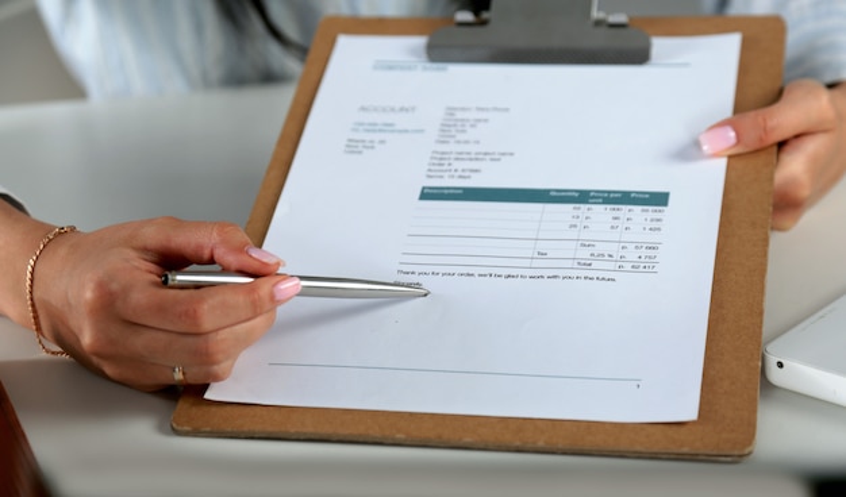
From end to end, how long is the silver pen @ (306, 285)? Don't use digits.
five inches
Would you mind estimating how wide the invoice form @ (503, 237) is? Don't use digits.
seven inches
